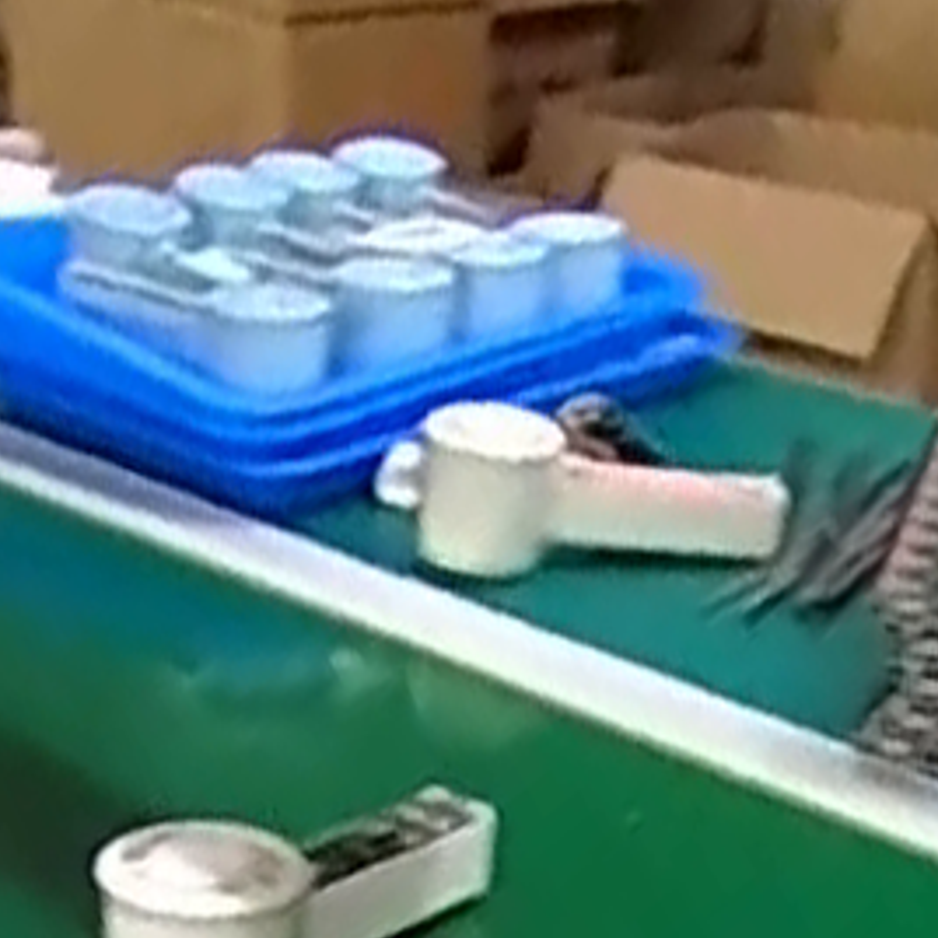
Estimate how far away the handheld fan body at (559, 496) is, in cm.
109.1
